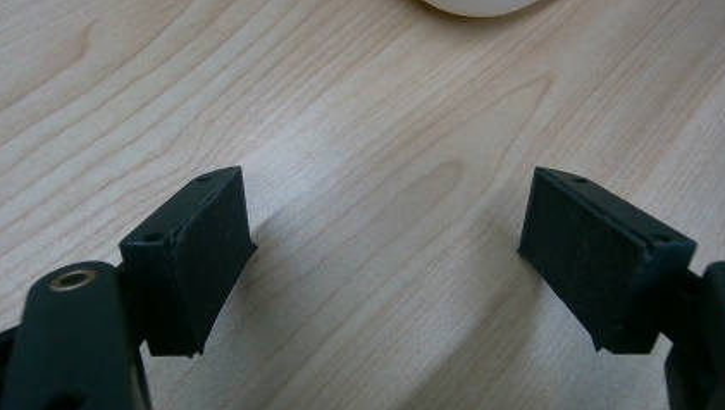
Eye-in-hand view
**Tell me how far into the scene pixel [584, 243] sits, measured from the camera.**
The z-distance from the camera to pixel [584, 243] is 7.7 centimetres.

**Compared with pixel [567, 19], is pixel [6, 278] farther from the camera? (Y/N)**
N

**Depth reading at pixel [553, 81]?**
Pixel [553, 81] lies at roughly 13.4 centimetres from the camera.

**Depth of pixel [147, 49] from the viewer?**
Relative to the camera, pixel [147, 49] sits at a depth of 13.6 centimetres.

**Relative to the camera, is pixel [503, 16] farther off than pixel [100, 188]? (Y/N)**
Y

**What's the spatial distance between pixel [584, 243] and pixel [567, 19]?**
The distance of pixel [584, 243] from pixel [567, 19] is about 11.2 centimetres.

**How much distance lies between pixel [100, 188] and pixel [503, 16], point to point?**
The direct distance between pixel [100, 188] and pixel [503, 16] works out to 15.6 centimetres.

